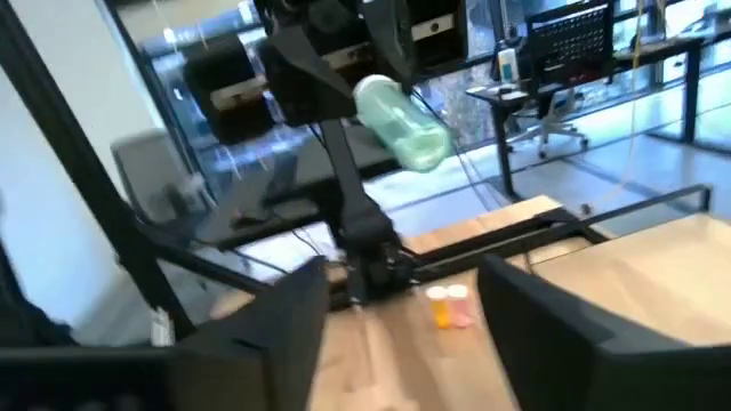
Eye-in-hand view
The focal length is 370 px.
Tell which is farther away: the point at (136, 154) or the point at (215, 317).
The point at (136, 154), I'd say.

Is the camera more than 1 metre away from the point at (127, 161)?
yes

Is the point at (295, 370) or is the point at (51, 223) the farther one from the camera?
The point at (51, 223) is the farther one.

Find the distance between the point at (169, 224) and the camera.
It's 2.42 metres away.

